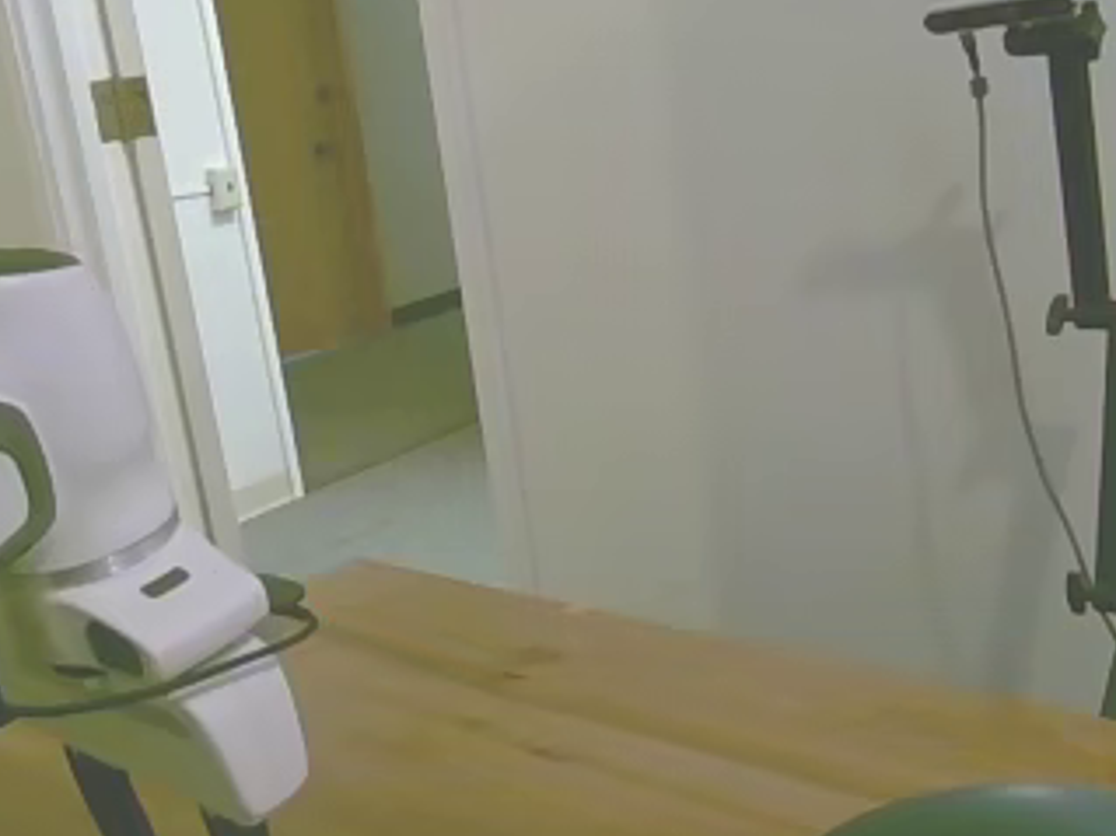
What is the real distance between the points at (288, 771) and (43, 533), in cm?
15.2
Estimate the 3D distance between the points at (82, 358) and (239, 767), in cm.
18.7
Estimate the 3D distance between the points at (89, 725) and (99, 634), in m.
0.102
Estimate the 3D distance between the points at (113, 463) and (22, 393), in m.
0.052
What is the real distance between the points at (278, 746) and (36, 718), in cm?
17.1
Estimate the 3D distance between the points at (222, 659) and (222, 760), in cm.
4.3
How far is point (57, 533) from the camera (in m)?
0.582
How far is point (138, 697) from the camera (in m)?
0.628
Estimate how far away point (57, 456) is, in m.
0.569
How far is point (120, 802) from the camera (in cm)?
71.1
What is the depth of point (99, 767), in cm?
69.9
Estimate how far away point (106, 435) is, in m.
0.585
